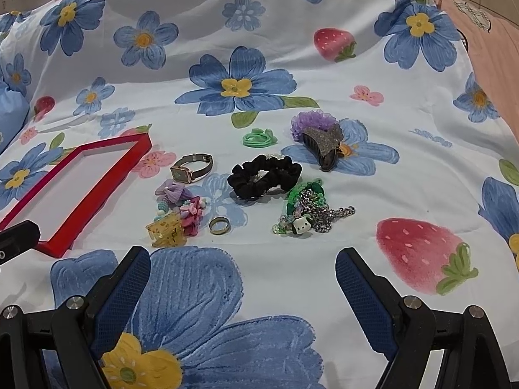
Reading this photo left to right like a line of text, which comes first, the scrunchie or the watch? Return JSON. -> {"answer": "the watch"}
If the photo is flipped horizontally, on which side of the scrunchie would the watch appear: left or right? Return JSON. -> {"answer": "right"}
